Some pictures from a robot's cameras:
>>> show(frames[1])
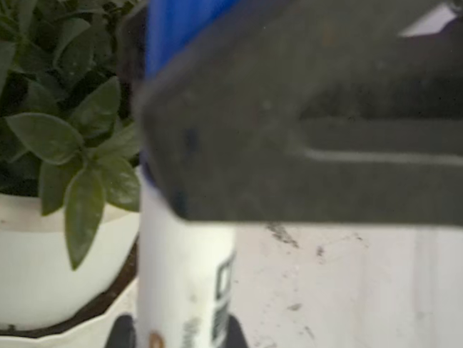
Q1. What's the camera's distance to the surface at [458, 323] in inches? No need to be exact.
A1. I'd estimate 16 inches.

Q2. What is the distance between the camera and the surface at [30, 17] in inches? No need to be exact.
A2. It's about 6 inches away.

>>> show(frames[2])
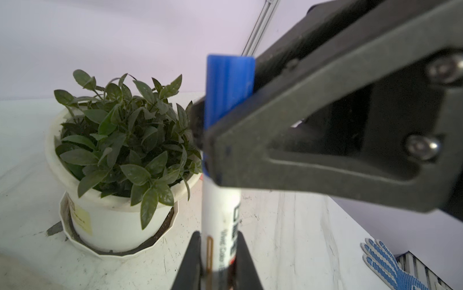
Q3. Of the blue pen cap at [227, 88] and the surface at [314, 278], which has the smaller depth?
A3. That would be the blue pen cap at [227, 88].

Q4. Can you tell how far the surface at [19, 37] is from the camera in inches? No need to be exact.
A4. 11 inches or so.

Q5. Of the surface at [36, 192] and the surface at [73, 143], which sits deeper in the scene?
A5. I think the surface at [36, 192].

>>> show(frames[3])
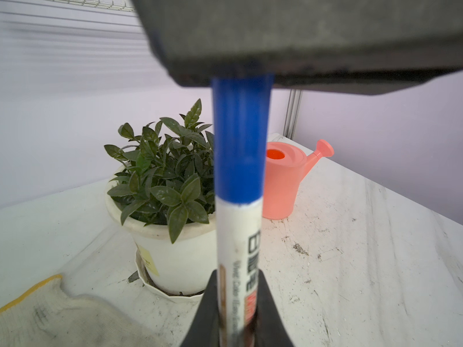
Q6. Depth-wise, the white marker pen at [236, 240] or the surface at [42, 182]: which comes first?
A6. The white marker pen at [236, 240].

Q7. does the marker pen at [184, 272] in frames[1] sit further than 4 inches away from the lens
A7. Nope.

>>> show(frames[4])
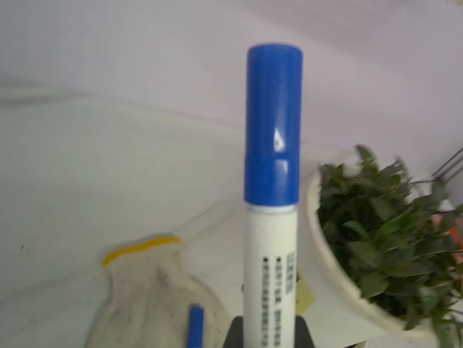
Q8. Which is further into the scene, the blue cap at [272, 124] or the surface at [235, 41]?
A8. The surface at [235, 41] is farther.

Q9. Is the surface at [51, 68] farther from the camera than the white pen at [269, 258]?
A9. Yep.

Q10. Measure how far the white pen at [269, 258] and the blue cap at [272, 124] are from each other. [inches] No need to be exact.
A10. Looks like 1 inch.

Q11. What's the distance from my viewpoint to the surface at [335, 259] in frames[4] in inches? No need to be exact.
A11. Roughly 8 inches.

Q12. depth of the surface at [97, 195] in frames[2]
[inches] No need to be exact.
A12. The camera is 6 inches from the surface at [97, 195] in frames[2].

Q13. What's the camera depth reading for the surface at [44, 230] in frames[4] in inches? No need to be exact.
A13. About 12 inches from the camera.

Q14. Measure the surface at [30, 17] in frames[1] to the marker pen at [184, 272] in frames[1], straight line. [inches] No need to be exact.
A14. 5 inches

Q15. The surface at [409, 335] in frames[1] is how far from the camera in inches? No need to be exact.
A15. Estimated at 15 inches.

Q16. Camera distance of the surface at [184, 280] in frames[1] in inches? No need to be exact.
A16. 3 inches or so.

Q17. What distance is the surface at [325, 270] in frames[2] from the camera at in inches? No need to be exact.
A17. Roughly 16 inches from the viewpoint.

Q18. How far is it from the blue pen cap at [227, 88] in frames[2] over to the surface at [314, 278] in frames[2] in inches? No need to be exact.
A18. About 17 inches, straight-line.

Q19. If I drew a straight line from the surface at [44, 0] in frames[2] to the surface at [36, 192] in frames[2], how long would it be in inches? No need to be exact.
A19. ~11 inches

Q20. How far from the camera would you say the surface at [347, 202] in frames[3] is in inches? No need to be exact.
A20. The surface at [347, 202] in frames[3] sits about 17 inches away.

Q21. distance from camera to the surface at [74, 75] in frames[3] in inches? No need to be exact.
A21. It's roughly 14 inches from the lens.

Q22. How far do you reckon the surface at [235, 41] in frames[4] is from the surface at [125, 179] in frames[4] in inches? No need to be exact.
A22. Close to 9 inches.

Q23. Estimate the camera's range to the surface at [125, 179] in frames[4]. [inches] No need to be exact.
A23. Roughly 14 inches from the viewpoint.

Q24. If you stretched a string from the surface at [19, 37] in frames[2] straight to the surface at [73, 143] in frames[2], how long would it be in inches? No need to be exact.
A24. That's roughly 12 inches.

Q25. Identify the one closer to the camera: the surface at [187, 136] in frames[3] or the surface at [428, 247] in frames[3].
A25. The surface at [187, 136] in frames[3] is in front.

